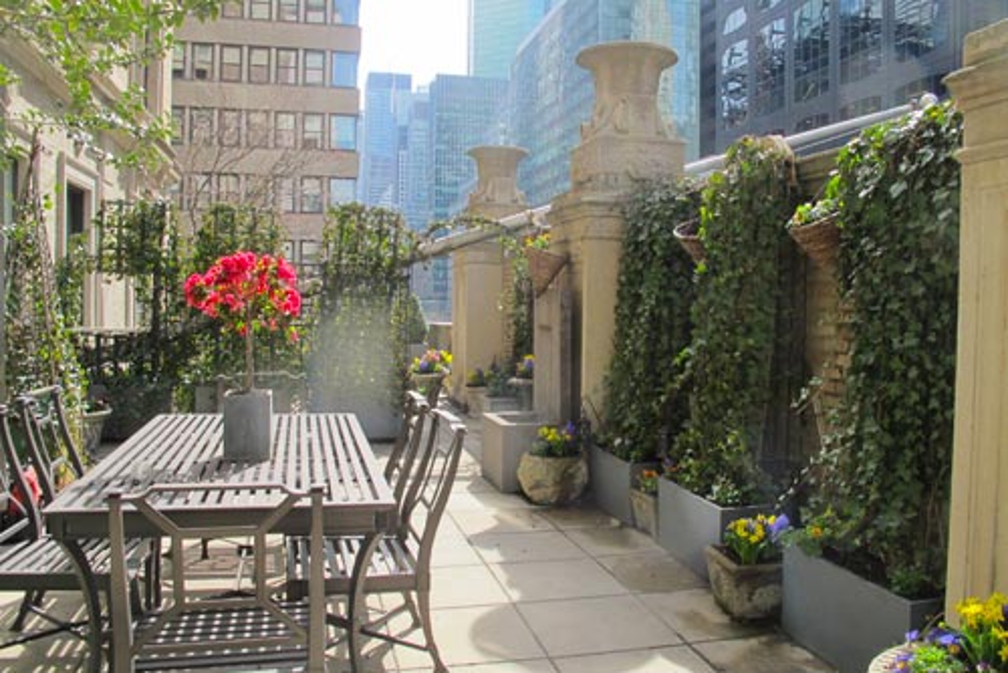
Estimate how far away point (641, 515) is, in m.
5.180
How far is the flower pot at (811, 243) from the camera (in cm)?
362.5
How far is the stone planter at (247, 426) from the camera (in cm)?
353.7
